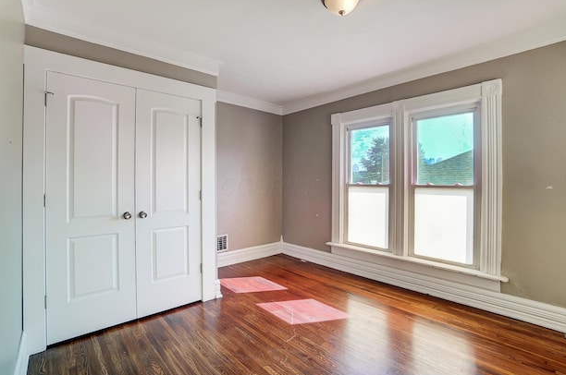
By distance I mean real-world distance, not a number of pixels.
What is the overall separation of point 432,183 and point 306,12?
7.36 feet

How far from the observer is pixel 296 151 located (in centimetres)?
456

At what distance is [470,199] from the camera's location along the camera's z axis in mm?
2870

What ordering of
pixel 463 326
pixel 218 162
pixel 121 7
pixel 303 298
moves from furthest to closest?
pixel 218 162 → pixel 303 298 → pixel 463 326 → pixel 121 7

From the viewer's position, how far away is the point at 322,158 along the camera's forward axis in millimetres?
4202

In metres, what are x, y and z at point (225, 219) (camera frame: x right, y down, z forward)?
(-0.87, 0.48, 4.13)

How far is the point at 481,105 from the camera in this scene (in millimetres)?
2723

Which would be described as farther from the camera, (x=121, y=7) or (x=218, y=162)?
(x=218, y=162)

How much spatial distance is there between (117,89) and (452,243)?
3.61 meters

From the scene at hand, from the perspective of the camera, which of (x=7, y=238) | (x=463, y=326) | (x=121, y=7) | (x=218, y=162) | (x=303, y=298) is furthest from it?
(x=218, y=162)

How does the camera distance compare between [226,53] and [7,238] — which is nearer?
[7,238]

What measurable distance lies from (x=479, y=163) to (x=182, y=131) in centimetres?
297

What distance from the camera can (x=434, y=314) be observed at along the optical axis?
8.65 feet

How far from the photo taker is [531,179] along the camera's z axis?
2.46m

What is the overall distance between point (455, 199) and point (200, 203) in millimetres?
2710

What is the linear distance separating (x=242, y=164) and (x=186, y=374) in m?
2.96

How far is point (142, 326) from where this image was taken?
2388 mm

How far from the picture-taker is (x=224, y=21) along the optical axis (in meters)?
2.17

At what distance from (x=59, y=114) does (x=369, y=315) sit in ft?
10.3

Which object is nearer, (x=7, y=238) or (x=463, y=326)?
(x=7, y=238)

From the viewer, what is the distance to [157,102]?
255 centimetres

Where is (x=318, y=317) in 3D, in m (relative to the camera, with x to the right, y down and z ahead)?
(0.33, 1.21, 2.58)

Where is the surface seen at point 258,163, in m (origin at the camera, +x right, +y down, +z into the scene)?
(-0.40, -0.40, 4.50)
